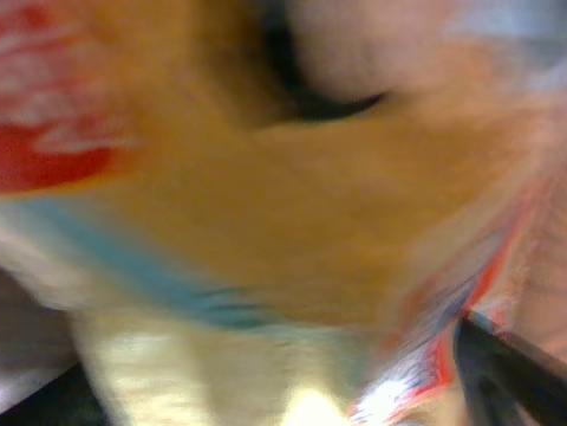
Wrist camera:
Depth of pixel [98, 105] from the viewer? Measure in centimeters. Answer in JSON. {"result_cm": 6.8}
Roughly how far is pixel [98, 105] from pixel [541, 323] in the actual scene? Measure in centimeters. Answer in JSON. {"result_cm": 27.5}
Tell me how far into the scene pixel [521, 199] sits, measured from the camera. Measure in centimeters. Answer in JSON. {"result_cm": 17.0}
How far does the camera sit from pixel [555, 137]? Measure in centimeters. Answer in JSON. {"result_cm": 16.7}
Work out whether pixel [516, 387] or pixel [526, 311] is the more distant one. Answer in JSON. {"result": "pixel [526, 311]"}
Please tell me the depth of pixel [541, 323] as seen from the camera. Measure in centimeters. Answer in JSON. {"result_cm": 24.0}
is pixel [546, 156] further away than 8 centimetres from cam
Answer in JSON. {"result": true}
